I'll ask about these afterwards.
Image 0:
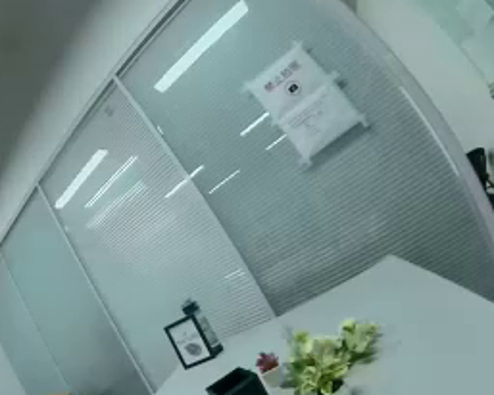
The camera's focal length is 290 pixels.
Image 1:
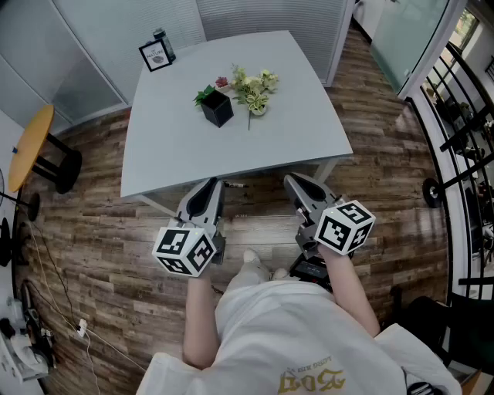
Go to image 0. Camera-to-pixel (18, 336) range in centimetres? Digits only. 226
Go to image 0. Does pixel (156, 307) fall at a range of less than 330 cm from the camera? Yep.
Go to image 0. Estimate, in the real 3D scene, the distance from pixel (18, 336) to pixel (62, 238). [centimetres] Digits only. 163
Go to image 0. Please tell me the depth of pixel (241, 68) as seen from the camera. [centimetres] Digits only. 152
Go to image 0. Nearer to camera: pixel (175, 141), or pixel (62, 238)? pixel (175, 141)
